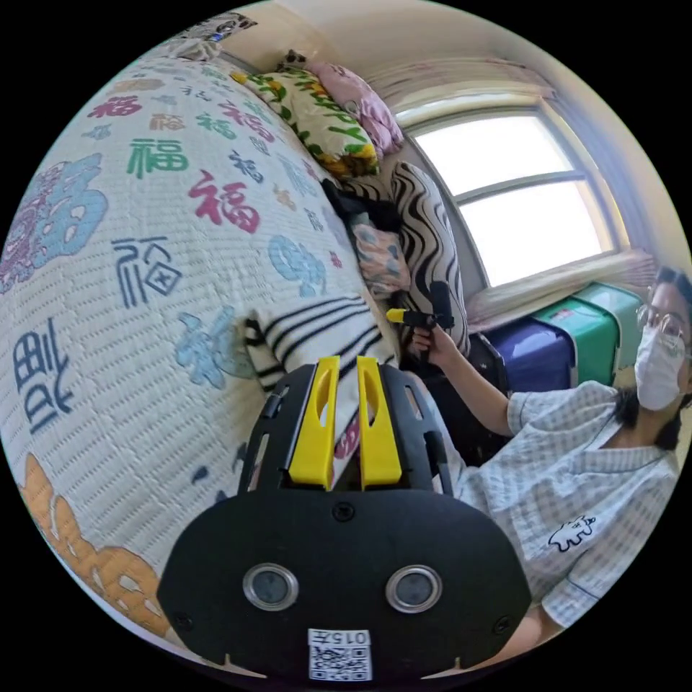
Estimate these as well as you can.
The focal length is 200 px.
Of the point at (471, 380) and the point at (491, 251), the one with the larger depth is the point at (491, 251).
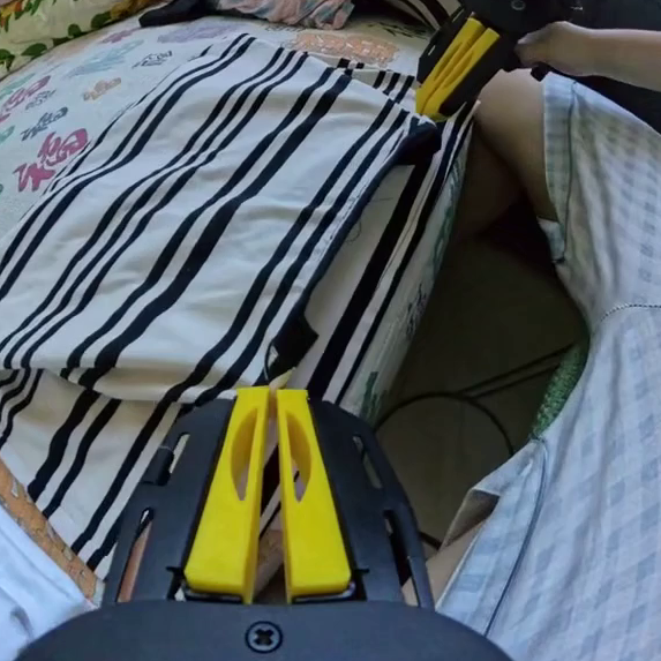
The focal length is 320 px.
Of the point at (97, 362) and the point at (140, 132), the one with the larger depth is the point at (140, 132).
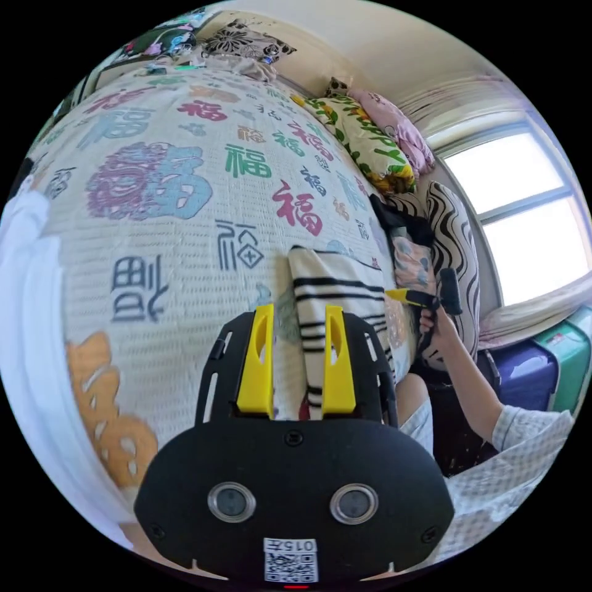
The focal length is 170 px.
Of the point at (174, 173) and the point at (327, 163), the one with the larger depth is the point at (327, 163).
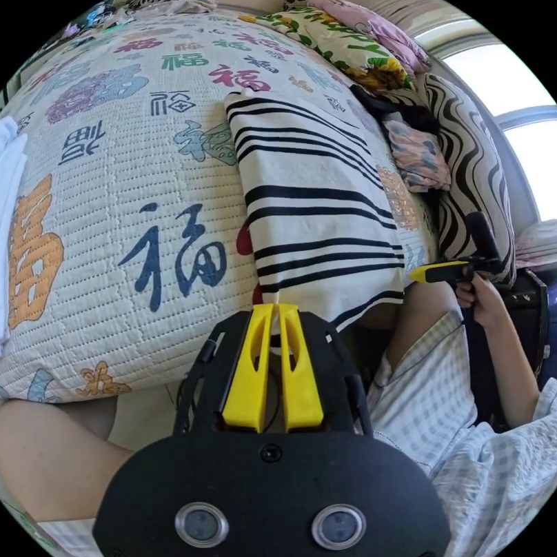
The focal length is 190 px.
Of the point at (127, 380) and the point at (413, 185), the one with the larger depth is the point at (413, 185).
